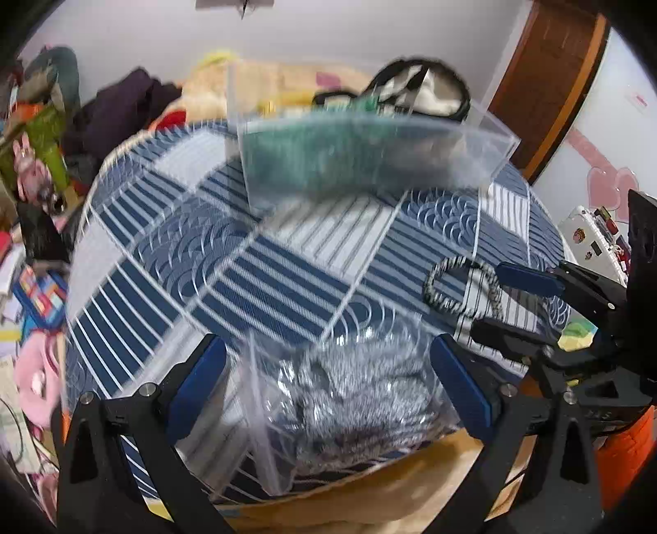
How far is pixel (239,322) from me, looking through this camera, in inches?
5.2in from the camera.
distance from pixel (423,371) to pixel (224,305), in inches?
About 4.4in, straight-line.
What depth does the camera see pixel (356,356) at, in inches?
4.3in or so.
pixel (423,371) further from lens than pixel (224,305)
Answer yes or no.
no
